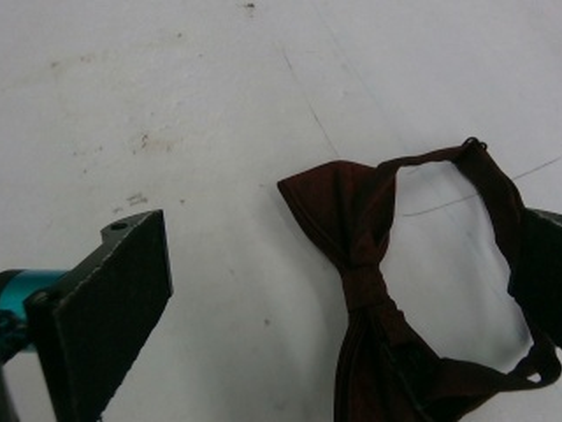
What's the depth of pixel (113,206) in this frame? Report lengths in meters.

0.181 meters

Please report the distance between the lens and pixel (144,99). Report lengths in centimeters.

20.7 centimeters

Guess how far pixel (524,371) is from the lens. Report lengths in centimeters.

15.6 centimeters

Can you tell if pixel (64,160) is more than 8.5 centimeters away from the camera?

Yes

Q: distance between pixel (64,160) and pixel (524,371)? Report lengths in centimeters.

23.1 centimeters

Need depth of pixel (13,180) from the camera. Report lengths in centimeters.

18.5 centimeters

